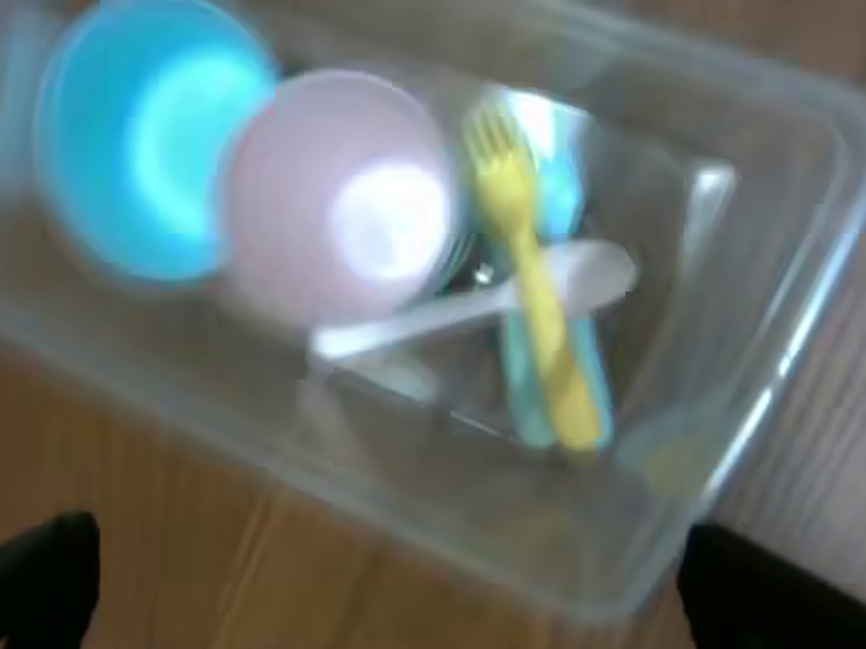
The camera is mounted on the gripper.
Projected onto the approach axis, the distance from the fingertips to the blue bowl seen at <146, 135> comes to 24.3cm.
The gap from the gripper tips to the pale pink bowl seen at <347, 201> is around 10.2cm.
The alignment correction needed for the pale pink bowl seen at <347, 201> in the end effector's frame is 1.3cm left and 3.1cm up.
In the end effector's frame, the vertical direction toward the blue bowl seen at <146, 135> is up.
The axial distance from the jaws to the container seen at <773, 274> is 16.9cm.
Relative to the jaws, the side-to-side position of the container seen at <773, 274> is 16.4cm right.
